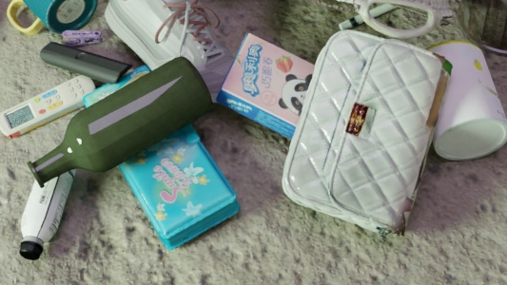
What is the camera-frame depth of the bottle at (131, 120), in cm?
94.9
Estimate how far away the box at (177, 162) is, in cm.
98.8
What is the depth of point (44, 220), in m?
0.93
